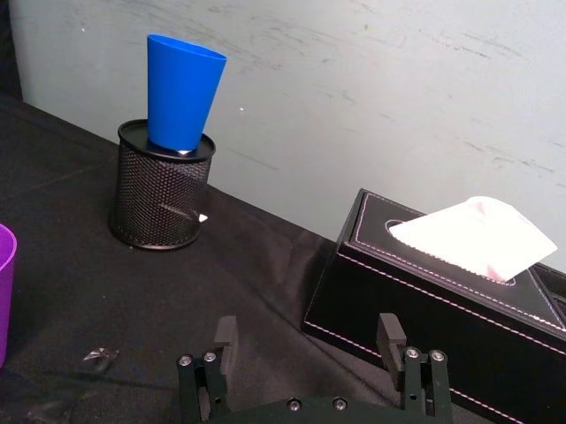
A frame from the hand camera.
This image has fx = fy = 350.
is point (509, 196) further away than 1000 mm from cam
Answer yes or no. No.
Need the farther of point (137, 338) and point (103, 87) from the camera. point (103, 87)
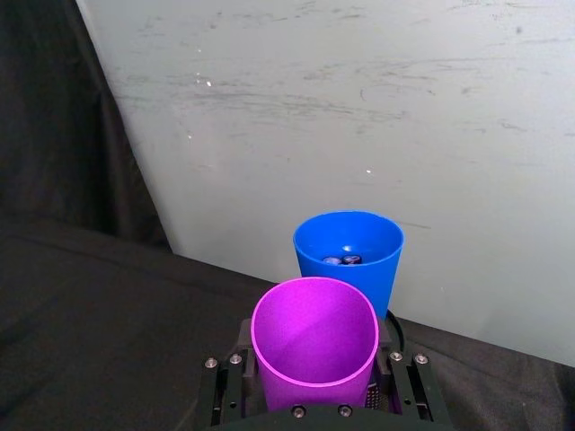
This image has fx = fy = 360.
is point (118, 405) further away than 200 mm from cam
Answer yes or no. Yes.
